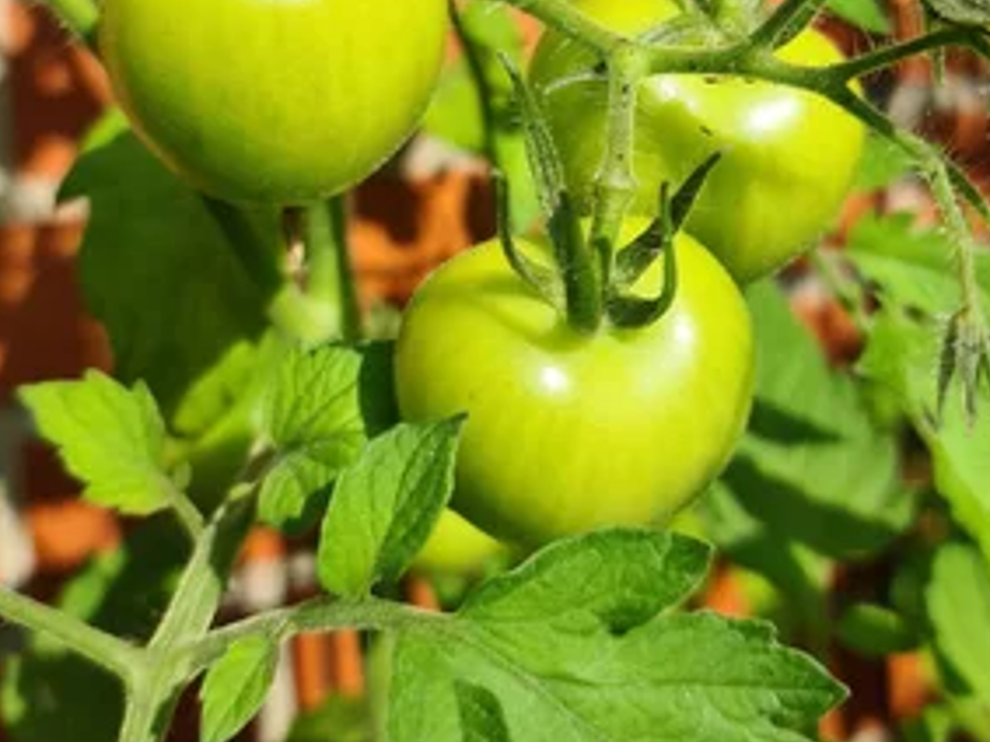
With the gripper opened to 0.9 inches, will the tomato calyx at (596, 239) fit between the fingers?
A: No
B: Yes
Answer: A
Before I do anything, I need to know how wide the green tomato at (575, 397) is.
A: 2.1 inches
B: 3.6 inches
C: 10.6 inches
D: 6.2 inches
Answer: A
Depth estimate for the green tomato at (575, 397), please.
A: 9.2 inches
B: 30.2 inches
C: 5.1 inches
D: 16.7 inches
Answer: D
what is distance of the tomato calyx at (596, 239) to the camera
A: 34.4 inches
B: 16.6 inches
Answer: B
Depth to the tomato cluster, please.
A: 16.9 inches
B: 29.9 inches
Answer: A
